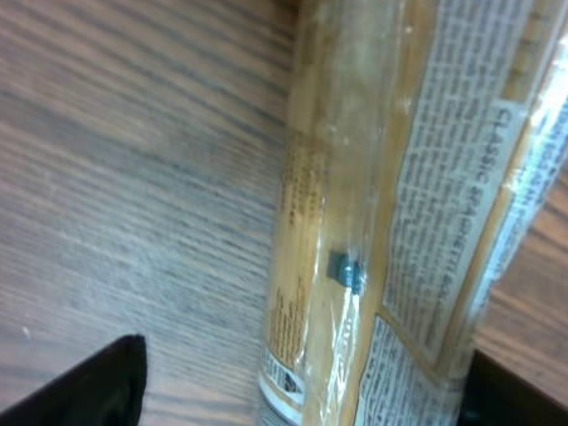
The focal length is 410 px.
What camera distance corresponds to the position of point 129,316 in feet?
0.513

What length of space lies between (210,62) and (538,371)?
0.177 m

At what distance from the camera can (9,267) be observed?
0.147 metres

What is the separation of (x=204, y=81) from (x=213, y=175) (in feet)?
0.096

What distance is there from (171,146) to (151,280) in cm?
5.1

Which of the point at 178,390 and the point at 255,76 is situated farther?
the point at 178,390

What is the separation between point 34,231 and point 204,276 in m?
0.059

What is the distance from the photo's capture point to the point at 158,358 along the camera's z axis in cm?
16.5

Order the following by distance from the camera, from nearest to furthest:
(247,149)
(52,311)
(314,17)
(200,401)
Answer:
(314,17) → (247,149) → (52,311) → (200,401)

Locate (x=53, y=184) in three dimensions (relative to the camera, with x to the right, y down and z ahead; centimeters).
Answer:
(-7.4, -0.9, 13.3)

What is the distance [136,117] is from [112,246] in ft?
0.154

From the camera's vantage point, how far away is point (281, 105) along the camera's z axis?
0.122m

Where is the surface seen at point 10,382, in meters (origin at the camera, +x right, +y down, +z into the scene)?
(-0.113, 0.070, 0.171)

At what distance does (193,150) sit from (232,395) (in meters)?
0.107

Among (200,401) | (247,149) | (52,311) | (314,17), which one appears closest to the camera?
(314,17)

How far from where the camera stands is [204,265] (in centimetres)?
14.6

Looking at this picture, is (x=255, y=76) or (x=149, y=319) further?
(x=149, y=319)

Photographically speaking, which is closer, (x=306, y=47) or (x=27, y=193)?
(x=306, y=47)

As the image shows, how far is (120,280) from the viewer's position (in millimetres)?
149

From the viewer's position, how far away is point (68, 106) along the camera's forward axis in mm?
123

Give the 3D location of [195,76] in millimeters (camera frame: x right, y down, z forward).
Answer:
(-25, -40, 119)

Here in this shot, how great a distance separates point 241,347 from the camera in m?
0.162

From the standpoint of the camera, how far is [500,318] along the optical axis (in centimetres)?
15.7
